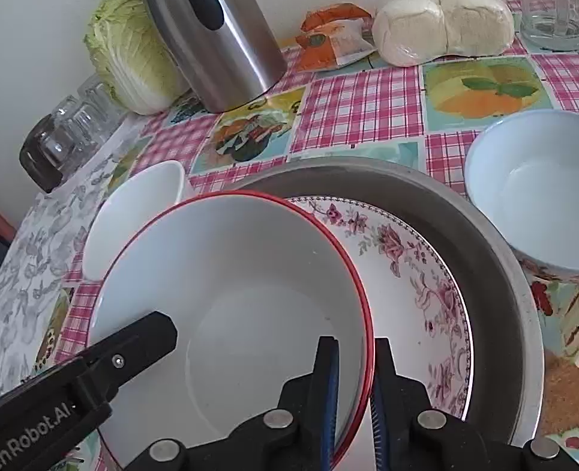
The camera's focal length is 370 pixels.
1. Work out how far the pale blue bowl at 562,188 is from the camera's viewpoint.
17.4 cm
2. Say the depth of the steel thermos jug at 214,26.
32.5 cm
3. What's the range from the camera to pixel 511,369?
11.3 cm
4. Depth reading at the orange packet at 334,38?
37.2 cm
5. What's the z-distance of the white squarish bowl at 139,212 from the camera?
33.1 cm
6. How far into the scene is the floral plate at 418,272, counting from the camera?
16.5 cm
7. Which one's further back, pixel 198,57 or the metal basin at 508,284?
pixel 198,57
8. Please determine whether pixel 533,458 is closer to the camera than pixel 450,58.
yes
